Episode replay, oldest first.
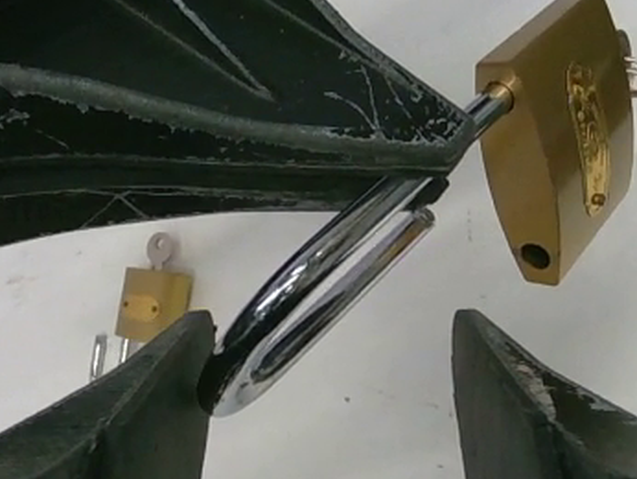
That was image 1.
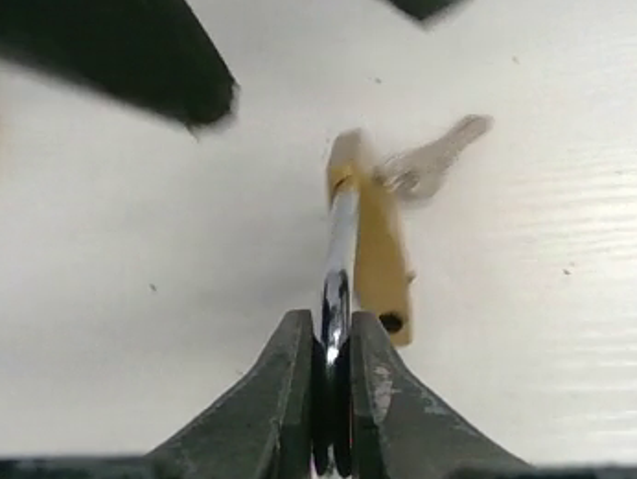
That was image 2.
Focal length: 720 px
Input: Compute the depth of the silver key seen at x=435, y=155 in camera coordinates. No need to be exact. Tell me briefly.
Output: Depth: 276 mm.
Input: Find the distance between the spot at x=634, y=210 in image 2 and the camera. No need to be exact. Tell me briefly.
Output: Somewhere near 253 mm.
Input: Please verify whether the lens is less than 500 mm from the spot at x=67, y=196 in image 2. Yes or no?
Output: yes
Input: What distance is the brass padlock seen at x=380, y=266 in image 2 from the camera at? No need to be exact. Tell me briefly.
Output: That's 195 mm.
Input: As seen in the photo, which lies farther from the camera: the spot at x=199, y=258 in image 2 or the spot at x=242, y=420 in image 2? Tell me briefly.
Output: Looks like the spot at x=199, y=258 in image 2.
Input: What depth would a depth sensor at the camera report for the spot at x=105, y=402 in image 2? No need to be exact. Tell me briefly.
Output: The camera is 300 mm from the spot at x=105, y=402 in image 2.
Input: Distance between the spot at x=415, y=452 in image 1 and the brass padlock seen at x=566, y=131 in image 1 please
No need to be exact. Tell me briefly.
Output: Just about 178 mm.
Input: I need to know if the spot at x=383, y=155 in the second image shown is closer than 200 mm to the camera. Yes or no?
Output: no
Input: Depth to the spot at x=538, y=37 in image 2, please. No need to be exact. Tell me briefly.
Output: Roughly 273 mm.
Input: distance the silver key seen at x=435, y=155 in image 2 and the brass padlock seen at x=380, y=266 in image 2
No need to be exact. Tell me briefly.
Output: Around 95 mm.
